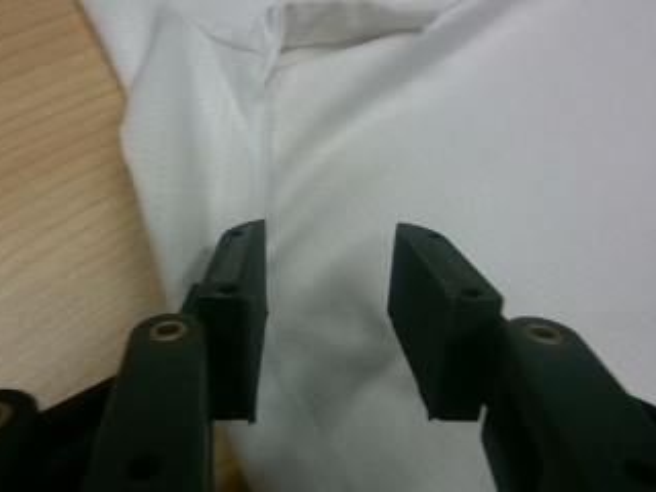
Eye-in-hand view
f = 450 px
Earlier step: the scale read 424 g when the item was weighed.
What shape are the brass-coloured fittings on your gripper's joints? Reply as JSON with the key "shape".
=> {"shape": "ring"}
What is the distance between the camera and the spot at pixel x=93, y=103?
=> 12.5 cm.
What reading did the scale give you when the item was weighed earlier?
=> The scale read 424 g.
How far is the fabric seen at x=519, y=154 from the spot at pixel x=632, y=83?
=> 7.2 cm.
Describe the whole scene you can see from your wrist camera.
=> A white, finely textured cloth covers most of the view, with some creases and a raised fold near the top. It lies on a light wood-grain surface that shows along the left side. The two dark fingers of your gripper are held open over the cloth.
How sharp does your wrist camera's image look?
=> Slightly soft and a bit grainy
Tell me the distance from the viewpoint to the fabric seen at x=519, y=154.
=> 15.4 cm.
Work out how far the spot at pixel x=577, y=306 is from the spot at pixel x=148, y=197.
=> 12.1 cm.
